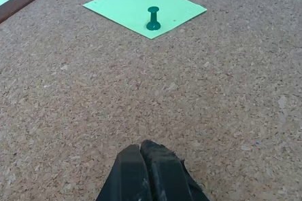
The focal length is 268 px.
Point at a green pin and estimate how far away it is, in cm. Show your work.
Position in the image: (153, 20)
Edges: (153, 6), (153, 30)
Size in pixels = 30 − 6 = 24 px
Physical size ≈ 1.5 cm
Distance = focal length × physical size / size in pixels = 268 × 1.5 / 24 = 16.8 cm
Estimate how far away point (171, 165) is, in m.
0.080
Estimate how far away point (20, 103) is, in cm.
13.4
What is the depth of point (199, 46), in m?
0.150
